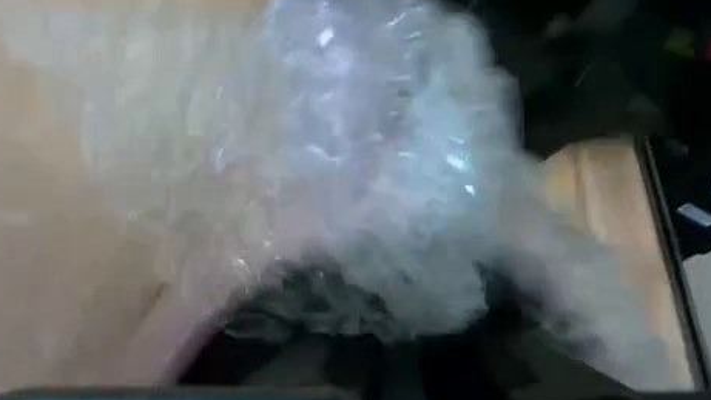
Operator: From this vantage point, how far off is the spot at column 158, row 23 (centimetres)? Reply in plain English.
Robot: Somewhere near 23.9cm.
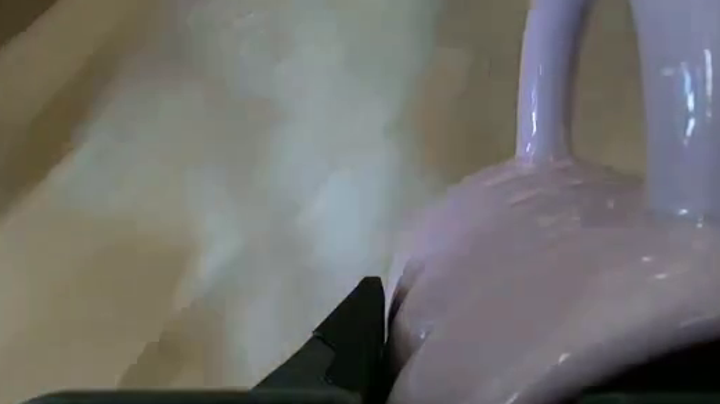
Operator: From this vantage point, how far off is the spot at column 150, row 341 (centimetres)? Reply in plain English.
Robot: Somewhere near 20.5cm.
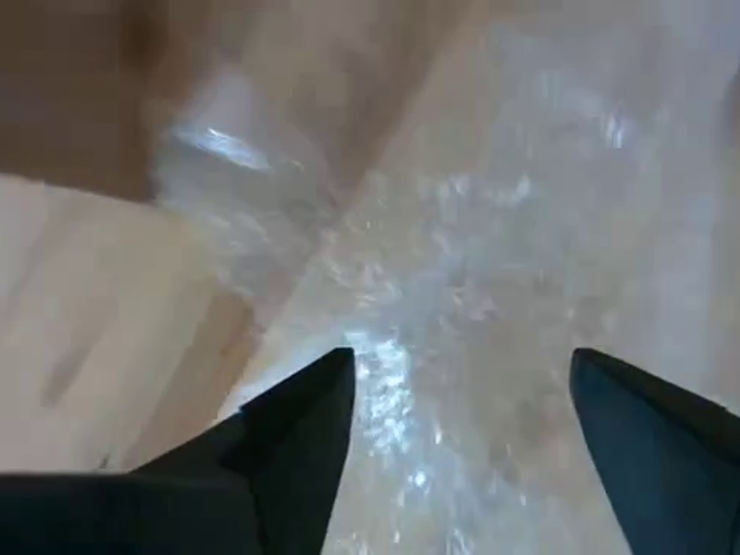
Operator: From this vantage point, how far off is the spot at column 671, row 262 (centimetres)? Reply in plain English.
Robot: Somewhere near 18.0cm.
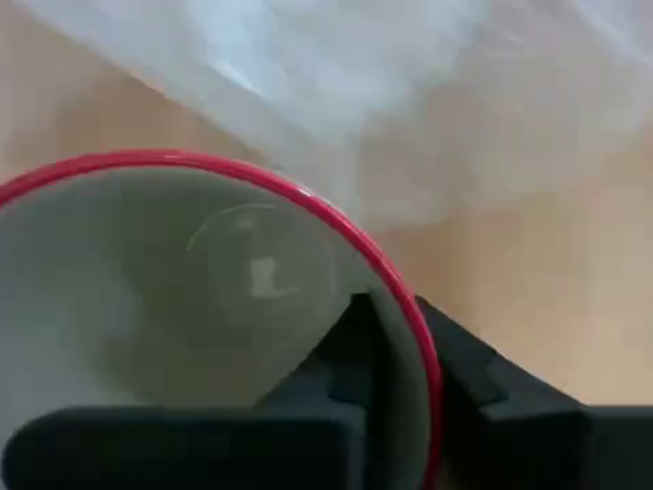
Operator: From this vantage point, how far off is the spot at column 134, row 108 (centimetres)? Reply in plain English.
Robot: Somewhere near 17.1cm.
